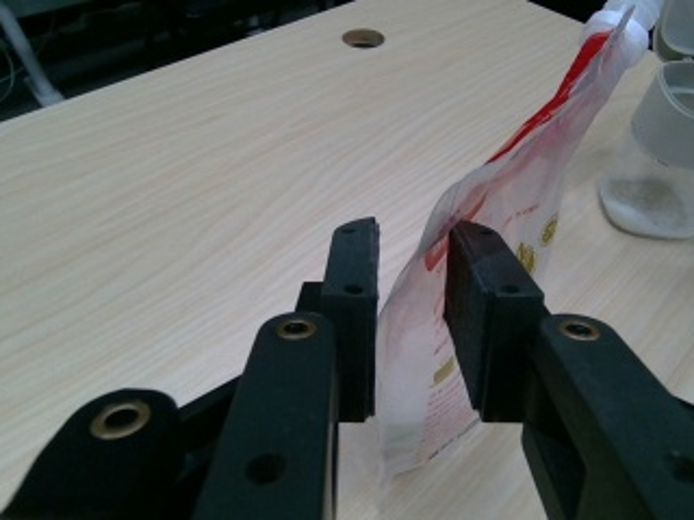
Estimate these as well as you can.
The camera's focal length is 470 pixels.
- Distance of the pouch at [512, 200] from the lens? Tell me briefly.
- Estimated at 13.6 centimetres.
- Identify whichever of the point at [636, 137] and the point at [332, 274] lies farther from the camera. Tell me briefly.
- Farther: the point at [636, 137]
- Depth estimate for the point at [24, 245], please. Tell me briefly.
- It's 34.2 centimetres away.
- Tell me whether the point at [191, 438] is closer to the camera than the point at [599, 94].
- yes
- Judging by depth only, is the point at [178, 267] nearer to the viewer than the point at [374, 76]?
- yes
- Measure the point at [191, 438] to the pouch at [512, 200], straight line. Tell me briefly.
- 10.7 centimetres
